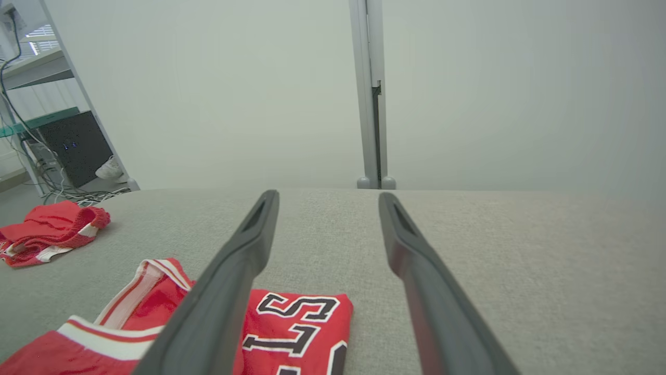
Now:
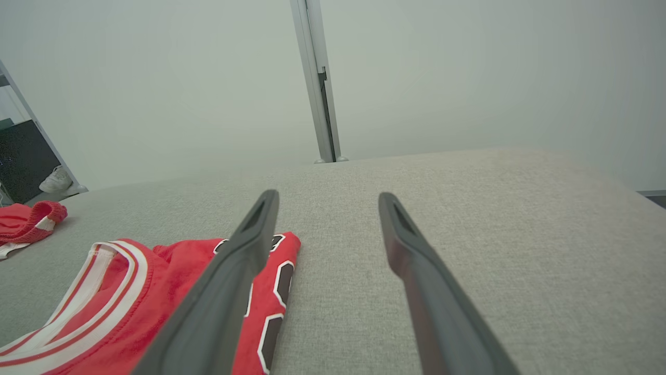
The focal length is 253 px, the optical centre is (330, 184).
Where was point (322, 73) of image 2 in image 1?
[377, 87]
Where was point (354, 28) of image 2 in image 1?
[418, 41]
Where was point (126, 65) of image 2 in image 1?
[181, 68]
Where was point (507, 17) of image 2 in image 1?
[602, 37]
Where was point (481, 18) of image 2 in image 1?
[571, 36]
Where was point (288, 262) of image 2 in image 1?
[340, 343]
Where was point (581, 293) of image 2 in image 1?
out of view
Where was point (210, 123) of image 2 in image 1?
[255, 131]
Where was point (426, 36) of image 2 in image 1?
[502, 53]
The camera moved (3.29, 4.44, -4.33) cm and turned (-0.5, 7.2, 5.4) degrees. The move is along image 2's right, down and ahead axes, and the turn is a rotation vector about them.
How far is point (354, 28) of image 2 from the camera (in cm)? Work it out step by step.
Match in image 1: (418, 41)
Lens distortion: small
Without the rotation = (418, 41) rotated by (0.5, -7.2, -5.4) degrees = (371, 37)
Shift in x = 371 - 354 = 17 px
Pixels from centre = 371 - 330 = 41 px
Depth = (focal length * move right - pixels from centre * move ahead) / shift = (253 * 3.29 - 41 * (-4.33)) / 17 = (832.37 - (-177.53)) / 17 = 1009.9 / 17 = 59.4 cm
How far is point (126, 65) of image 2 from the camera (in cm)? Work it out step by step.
Match in image 1: (181, 68)
Lens distortion: small
Without the rotation = (181, 68) rotated by (0.5, -7.2, -5.4) degrees = (122, 72)
Shift in y = 72 - 65 = 7 px, too small to triangulate
Depth ≈ 69.7 cm
